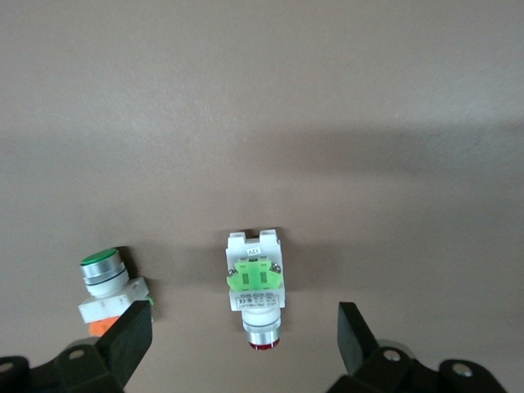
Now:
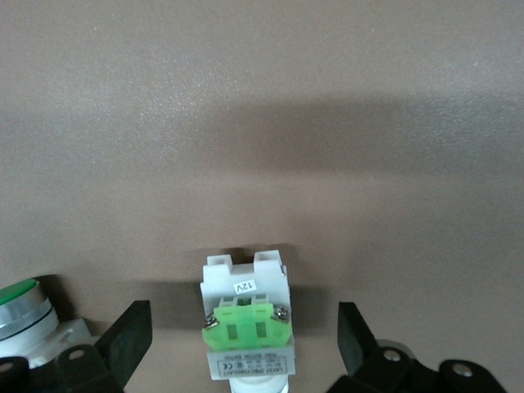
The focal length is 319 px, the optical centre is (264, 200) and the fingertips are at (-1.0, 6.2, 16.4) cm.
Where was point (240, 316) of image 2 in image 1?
[250, 268]
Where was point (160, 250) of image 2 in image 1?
[197, 230]
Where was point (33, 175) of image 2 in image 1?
[118, 180]
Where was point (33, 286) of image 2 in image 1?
[115, 252]
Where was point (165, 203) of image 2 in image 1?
[202, 199]
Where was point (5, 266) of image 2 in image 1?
[94, 240]
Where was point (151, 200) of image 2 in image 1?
[194, 197]
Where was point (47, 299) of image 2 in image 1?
[122, 262]
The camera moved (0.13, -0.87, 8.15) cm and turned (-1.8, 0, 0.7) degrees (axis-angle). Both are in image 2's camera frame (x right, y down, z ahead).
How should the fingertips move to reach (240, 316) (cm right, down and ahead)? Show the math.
Match in image 1: (250, 268)
Lens distortion: small
Without the rotation = (250, 268) rotated by (1.8, 0, -0.7) degrees = (251, 258)
Parallax in y = 258 - 316 = -58 px
Pixels from centre = 258 - 200 = 58 px
Depth = (focal length * move down - pixels from centre * move ahead) / parallax = (319 * (-0.87) - 58 * 8.15) / (-58) = (-277.53 - 472.7) / (-58) = -750.23 / (-58) = 12.9 cm
Right of the camera = (x - centre x) * depth / focal length = (240 - 264) * 12.9 / 319 = -1.0 cm
Down from the camera = (y - centre y) * depth / focal length = (316 - 200) * 12.9 / 319 = 4.7 cm
From the fingertips = (right, down, depth) - fingertips = (-1.0, 4.7, 12.9) - (-1.0, 6.2, 16.4) = (0.0, -1.5, -3.5) cm
Between the fingers? maybe
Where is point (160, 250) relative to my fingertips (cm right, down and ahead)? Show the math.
Match in image 1: (197, 230)
Lens distortion: small
Without the rotation = (197, 230) rotated by (1.8, 0, -0.7) degrees = (197, 221)
Parallax in x = 197 - 160 = 37 px
Pixels from centre = 197 - 264 = -67 px
Depth = (focal length * move right - pixels from centre * move ahead) / parallax = (319 * 0.13 - (-67) * 8.15) / 37 = (41.47 - (-546.05)) / 37 = 587.52 / 37 = 15.9 cm
Right of the camera = (x - centre x) * depth / focal length = (160 - 264) * 15.9 / 319 = -5.2 cm
Down from the camera = (y - centre y) * depth / focal length = (250 - 200) * 15.9 / 319 = 2.5 cm
From the fingertips = (right, down, depth) - fingertips = (-5.2, 2.5, 15.9) - (-1.0, 6.2, 16.4) = (-4.2, -3.7, -0.5) cm
Between the fingers? no
